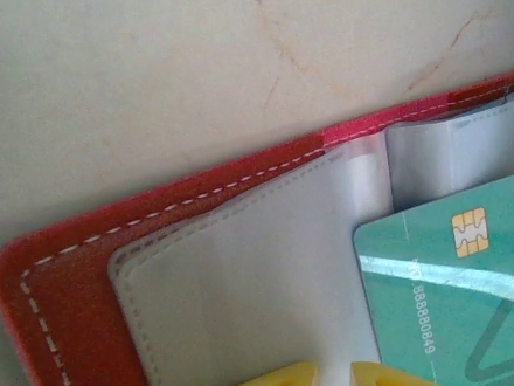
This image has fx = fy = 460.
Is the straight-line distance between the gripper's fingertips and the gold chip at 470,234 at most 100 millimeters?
yes

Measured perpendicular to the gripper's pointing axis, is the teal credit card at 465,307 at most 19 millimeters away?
no

